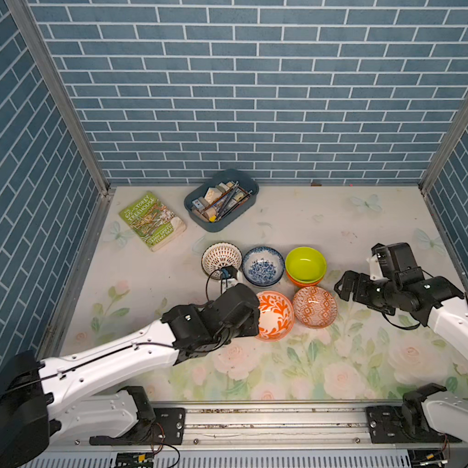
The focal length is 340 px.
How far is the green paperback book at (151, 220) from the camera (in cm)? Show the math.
Edges: (136, 233), (166, 208)
Actual size ≈ 12.2 cm
Size in the image = √((166 - 136)² + (233 - 208)²) = 39 px
Distance = focal length × actual size / size in the image = 340 × 12.2 / 39 = 106.4 cm
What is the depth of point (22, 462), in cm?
43.1
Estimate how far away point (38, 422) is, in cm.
38.9
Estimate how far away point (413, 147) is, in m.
1.143
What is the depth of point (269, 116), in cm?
104.7
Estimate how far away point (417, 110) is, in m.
1.040
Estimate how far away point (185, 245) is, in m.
1.070
